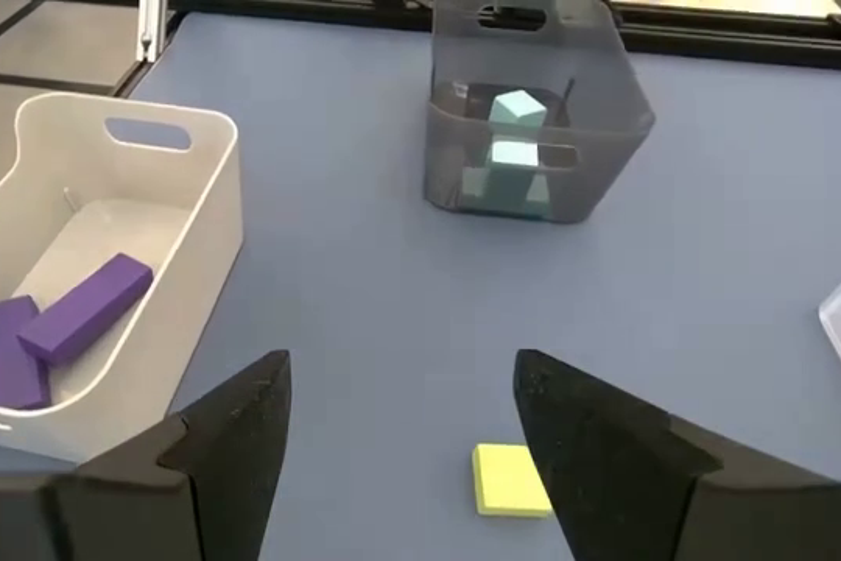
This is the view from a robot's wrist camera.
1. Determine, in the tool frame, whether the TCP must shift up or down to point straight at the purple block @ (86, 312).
down
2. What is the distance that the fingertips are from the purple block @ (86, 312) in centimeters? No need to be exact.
23
